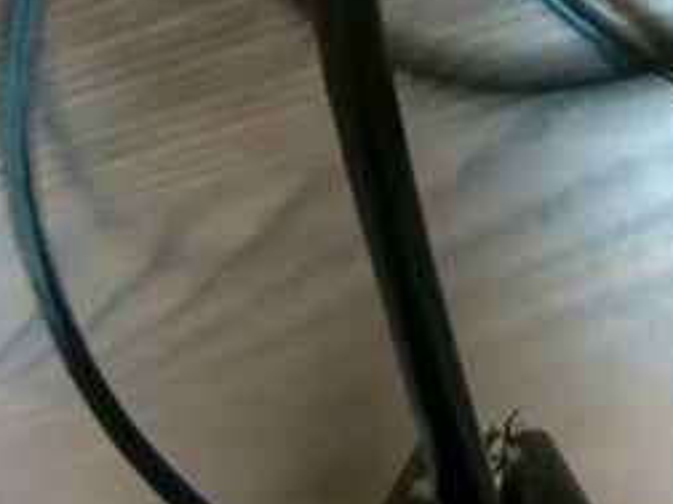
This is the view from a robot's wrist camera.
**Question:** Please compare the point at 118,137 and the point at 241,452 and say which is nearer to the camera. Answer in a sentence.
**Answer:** Comparing the point at 118,137 with the point at 241,452, the nearer to the camera is the point at 118,137.

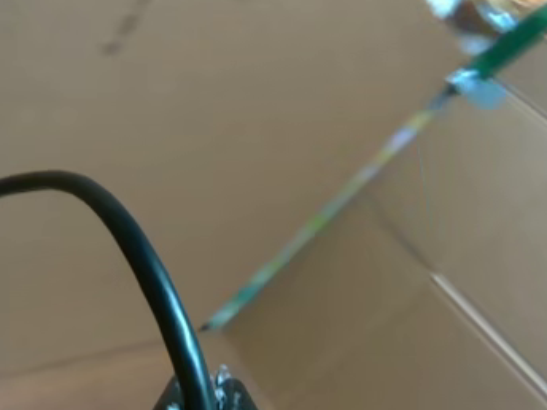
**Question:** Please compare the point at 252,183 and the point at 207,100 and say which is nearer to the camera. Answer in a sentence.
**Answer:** Comparing the point at 252,183 with the point at 207,100, the nearer to the camera is the point at 207,100.

